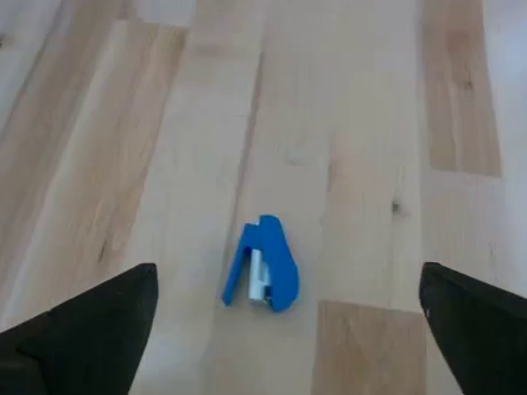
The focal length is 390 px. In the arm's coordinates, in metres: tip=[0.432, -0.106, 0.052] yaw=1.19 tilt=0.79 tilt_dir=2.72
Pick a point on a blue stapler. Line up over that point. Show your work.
Blue stapler: at (273, 273)
Going straight down, the gripper lands at: (278, 309)
Gap right in the picture: about -0.002 m
Gap up in the picture: about 0.013 m
Picture right, in the arm's axes = (cos(yaw), sin(yaw)) = (cos(1.19), sin(1.19)) = (0.372, 0.928)
Picture up, in the arm's axes = (-sin(yaw), cos(yaw)) = (-0.928, 0.372)
Move = gap right * picture right + gap up * picture up = -0.002 * (0.372, 0.928) + 0.013 * (-0.928, 0.372) = (-0.013, 0.003) m
Target = tip + move = (0.432, -0.106) + (-0.013, 0.003) = (0.419, -0.103) m
Distance to move = sqrt((-0.013)^2 + 0.003^2) = 0.013 m
Already lined up (within 0.02 m)? 0.013 < 0.02, so yes
